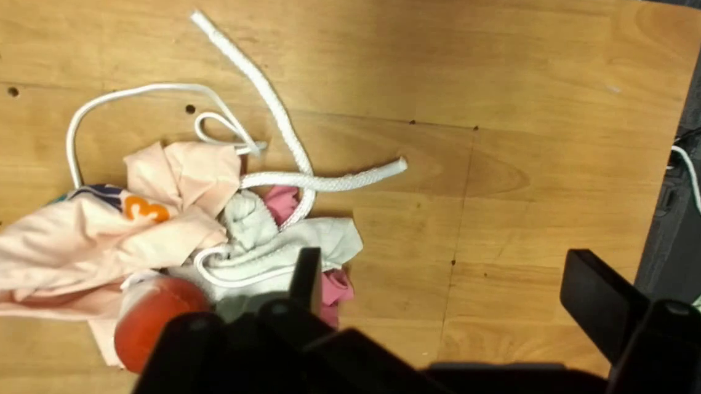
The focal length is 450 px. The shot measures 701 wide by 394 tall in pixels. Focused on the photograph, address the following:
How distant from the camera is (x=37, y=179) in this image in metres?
0.453

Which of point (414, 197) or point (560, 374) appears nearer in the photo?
point (560, 374)

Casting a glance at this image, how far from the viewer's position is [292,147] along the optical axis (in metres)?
0.455

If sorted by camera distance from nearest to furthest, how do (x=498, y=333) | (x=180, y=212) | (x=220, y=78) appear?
1. (x=180, y=212)
2. (x=220, y=78)
3. (x=498, y=333)

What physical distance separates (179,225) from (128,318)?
0.082 metres

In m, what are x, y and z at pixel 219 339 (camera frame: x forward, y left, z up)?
(0.104, 0.030, -0.033)

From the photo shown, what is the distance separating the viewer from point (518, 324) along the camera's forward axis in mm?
541

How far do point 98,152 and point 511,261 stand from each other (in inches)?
17.95

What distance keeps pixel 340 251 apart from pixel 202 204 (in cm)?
14.8

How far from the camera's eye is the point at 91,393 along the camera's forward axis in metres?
0.518

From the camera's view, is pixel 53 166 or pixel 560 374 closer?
pixel 560 374

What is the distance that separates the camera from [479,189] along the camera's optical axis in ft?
1.612

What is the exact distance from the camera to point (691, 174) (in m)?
1.542

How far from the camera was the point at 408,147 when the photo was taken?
1.552 ft

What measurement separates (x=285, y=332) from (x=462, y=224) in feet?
1.374

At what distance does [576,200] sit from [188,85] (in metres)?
0.431

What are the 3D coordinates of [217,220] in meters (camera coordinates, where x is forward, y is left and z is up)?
(0.427, 0.125, -0.022)

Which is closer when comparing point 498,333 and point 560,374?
point 560,374

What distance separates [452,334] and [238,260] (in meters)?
0.275

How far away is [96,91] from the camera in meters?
0.436

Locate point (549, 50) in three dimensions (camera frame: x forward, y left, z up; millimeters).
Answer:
(459, -203, 150)

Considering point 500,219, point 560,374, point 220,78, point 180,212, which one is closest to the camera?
point 560,374

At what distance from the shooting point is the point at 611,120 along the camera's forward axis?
19.09 inches
